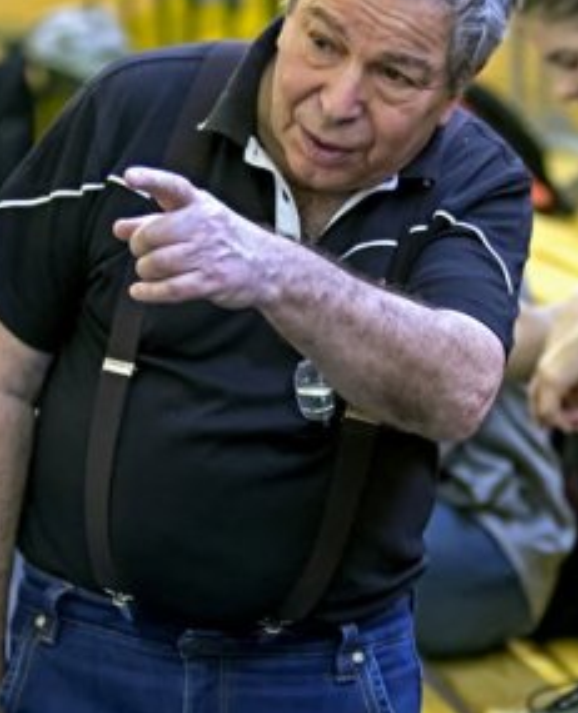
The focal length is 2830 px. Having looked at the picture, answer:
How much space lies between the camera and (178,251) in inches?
91.5

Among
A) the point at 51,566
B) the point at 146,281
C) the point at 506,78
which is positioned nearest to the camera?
the point at 146,281

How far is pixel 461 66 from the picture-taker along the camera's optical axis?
104 inches

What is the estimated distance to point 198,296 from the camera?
7.71 ft

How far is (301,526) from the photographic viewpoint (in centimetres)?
271

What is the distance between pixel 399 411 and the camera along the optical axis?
258cm

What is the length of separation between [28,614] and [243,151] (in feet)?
1.74

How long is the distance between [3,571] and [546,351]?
4.58 feet

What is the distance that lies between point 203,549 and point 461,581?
1744 millimetres

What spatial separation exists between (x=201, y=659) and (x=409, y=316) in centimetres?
44

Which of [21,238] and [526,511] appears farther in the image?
[526,511]

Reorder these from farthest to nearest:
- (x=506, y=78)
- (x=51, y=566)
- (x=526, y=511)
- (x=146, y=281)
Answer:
(x=506, y=78) → (x=526, y=511) → (x=51, y=566) → (x=146, y=281)

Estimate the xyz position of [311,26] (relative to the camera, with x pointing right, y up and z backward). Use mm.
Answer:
(21, 303, -2621)

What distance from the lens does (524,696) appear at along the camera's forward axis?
14.0ft

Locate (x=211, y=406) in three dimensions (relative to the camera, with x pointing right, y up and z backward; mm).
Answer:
(-73, -47, -2682)

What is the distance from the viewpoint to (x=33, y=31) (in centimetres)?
1161

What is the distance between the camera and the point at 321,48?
262 centimetres

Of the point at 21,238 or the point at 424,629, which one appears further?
the point at 424,629

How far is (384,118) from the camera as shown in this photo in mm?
2618

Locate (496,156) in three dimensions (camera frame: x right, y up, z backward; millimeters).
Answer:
(207, 199, -2824)

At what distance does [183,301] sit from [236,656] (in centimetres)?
40

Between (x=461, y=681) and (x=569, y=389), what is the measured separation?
0.80 meters

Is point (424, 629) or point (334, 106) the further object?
point (424, 629)
